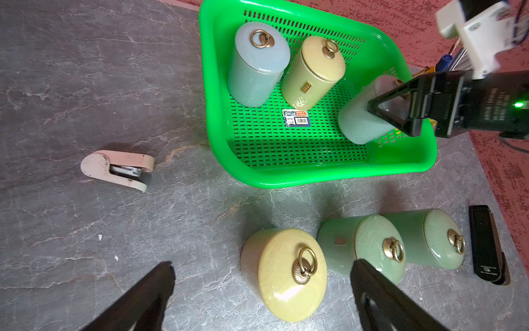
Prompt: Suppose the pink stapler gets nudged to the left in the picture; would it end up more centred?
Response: No.

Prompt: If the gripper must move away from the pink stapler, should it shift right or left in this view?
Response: Right.

